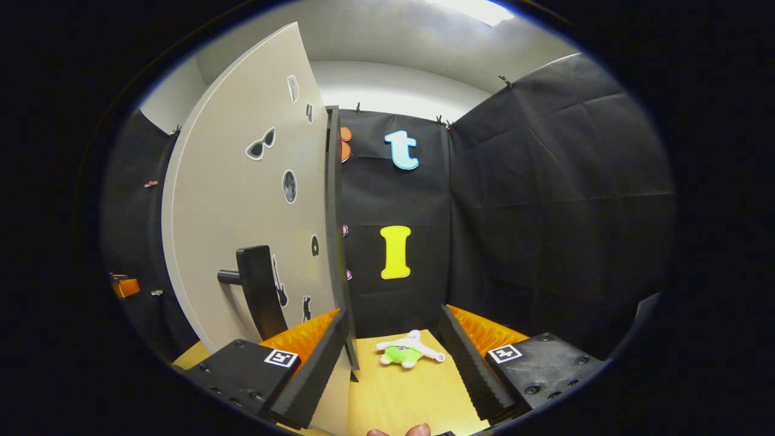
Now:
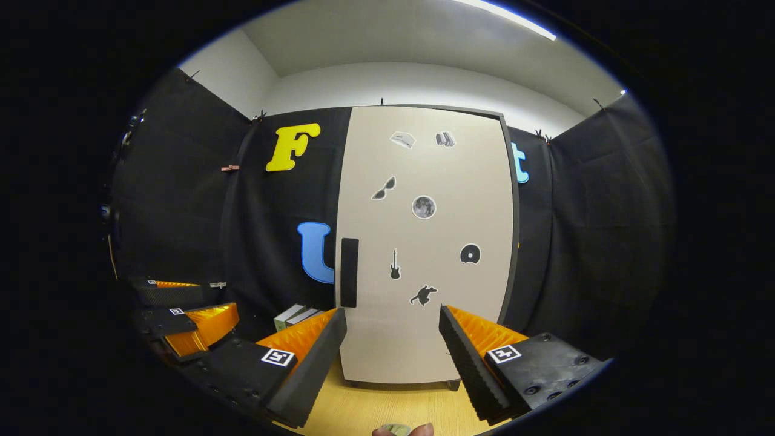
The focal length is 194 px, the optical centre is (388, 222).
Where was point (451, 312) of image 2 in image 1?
on the gripper
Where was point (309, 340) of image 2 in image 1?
on the gripper
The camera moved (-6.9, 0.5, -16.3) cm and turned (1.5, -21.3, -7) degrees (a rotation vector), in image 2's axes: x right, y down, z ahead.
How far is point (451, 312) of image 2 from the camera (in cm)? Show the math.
In image 1: it moves with the camera, so can't triangulate
Estimated depth: about 12.8 cm
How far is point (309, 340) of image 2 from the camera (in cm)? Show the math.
In image 1: it moves with the camera, so can't triangulate
Estimated depth: about 9.2 cm
